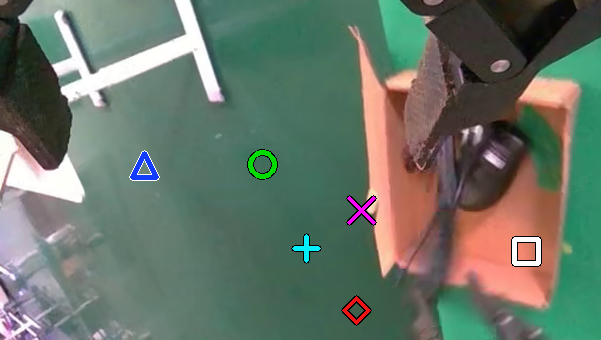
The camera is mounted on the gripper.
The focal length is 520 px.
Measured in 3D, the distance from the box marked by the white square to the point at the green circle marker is 1.4 metres.
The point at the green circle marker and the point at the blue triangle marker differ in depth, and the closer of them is the point at the green circle marker.
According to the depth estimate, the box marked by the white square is 0.6 metres from the camera.
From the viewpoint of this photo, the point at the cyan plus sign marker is 2.0 metres away.
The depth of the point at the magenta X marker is 1.7 metres.
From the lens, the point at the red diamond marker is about 1.9 metres away.
